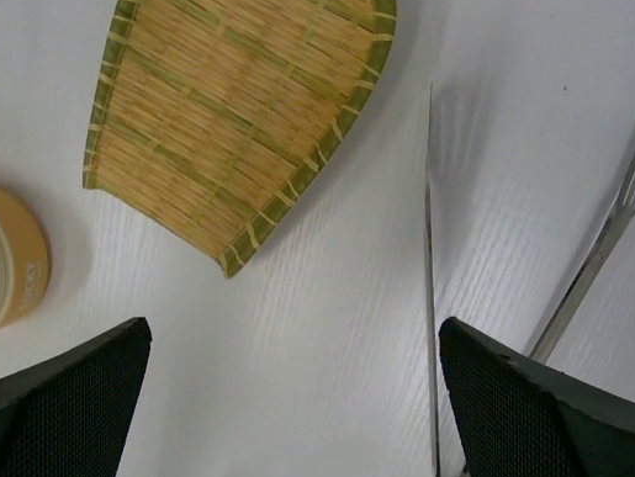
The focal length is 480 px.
From the look of it, the spot at pixel (x=385, y=350) is 328 millimetres from the camera.
The spot at pixel (x=306, y=319) sits 337 millimetres from the camera.
The distance between the lens and the spot at pixel (x=379, y=33) is 273 millimetres.
In this image, the depth of the spot at pixel (x=450, y=424) is roughly 325 millimetres.
The actual distance between the spot at pixel (x=385, y=350) and the spot at pixel (x=263, y=223) is close to 120 millimetres.
The depth of the spot at pixel (x=276, y=75) is 312 millimetres.
The straight-line distance between the spot at pixel (x=379, y=33) and the spot at pixel (x=118, y=36) is 163 millimetres.
Measured point to point, the spot at pixel (x=450, y=424) and the spot at pixel (x=306, y=319) are 121 millimetres apart.
